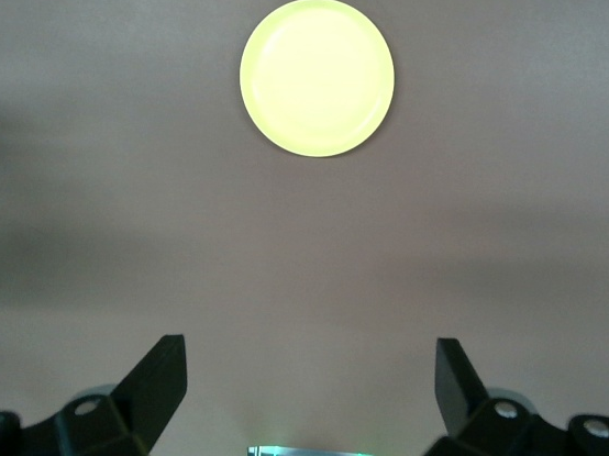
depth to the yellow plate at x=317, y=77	0.523 metres.
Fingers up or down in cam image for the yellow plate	Up.
